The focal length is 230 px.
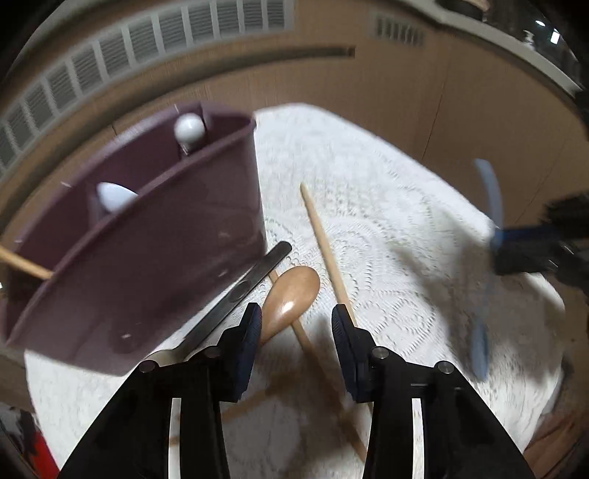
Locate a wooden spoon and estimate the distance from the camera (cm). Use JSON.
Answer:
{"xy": [291, 299], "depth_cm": 13.9}

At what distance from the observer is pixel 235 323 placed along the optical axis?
144mm

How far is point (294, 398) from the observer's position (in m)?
0.12

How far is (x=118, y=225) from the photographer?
0.242ft

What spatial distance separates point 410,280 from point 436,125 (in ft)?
2.48

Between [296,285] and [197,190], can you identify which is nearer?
[197,190]

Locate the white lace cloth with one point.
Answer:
(405,258)

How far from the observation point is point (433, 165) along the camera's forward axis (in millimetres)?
716

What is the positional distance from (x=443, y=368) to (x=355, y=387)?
0.114 feet

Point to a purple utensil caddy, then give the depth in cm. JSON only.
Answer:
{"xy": [147, 265], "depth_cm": 9.7}

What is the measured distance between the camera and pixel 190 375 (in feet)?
0.22

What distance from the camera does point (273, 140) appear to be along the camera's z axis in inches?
10.53

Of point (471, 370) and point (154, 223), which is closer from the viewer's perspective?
point (154, 223)

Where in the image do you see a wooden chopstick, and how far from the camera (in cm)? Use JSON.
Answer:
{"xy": [324, 247], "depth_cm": 17.7}

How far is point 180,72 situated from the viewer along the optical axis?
200 millimetres

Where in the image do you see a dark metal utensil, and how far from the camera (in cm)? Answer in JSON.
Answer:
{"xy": [243, 287], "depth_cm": 15.3}

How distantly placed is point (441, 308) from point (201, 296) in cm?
17.7

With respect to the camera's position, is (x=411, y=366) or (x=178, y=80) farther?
(x=178, y=80)

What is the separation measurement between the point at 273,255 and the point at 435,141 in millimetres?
812

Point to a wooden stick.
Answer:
[22,264]

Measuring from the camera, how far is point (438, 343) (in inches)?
5.09

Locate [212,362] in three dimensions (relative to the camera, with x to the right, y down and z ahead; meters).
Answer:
(-0.031, 0.043, 0.074)

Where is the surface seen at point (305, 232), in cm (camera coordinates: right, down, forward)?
(0.8, -1.4, 18.6)
